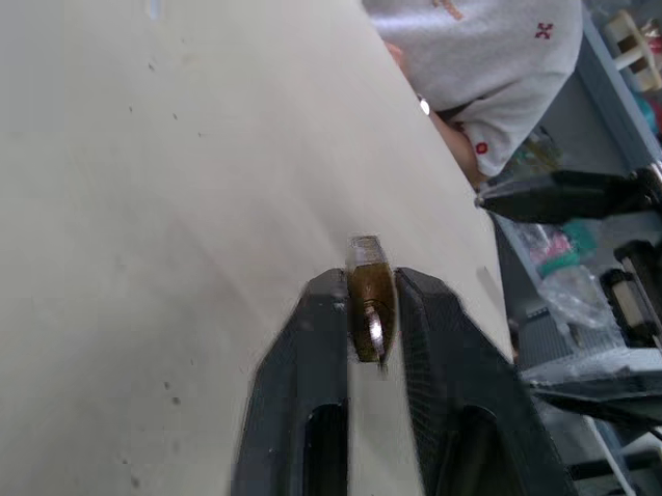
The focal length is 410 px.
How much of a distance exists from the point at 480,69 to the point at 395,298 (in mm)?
700

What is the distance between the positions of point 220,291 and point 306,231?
0.06 metres

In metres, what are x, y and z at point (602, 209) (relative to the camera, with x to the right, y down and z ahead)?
(0.126, -0.018, 0.189)

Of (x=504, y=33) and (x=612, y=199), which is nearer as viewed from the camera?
(x=612, y=199)

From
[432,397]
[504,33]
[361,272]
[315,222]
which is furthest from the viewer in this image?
[504,33]

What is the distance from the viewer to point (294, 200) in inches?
5.96

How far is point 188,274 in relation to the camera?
0.310 feet

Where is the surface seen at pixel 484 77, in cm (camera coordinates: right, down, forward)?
(25.8, -28.7, 68.2)

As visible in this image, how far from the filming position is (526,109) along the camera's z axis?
712 mm

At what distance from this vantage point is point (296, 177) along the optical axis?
0.529ft

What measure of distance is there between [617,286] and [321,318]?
17.6 centimetres

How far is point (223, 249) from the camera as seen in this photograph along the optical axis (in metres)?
0.11

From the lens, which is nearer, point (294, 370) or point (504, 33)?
point (294, 370)

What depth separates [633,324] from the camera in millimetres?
177

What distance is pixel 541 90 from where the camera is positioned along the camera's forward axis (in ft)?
2.24

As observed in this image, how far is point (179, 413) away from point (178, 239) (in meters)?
0.04

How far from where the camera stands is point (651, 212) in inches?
7.67

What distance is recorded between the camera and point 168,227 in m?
0.10

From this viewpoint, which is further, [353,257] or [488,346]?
[353,257]

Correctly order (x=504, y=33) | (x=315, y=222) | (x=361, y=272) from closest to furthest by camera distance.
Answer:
(x=361, y=272) → (x=315, y=222) → (x=504, y=33)

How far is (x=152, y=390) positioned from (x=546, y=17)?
75.3 centimetres

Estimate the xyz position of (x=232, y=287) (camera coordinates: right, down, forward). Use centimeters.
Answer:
(-2.4, 1.0, 10.1)

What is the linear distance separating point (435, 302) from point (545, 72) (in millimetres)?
736
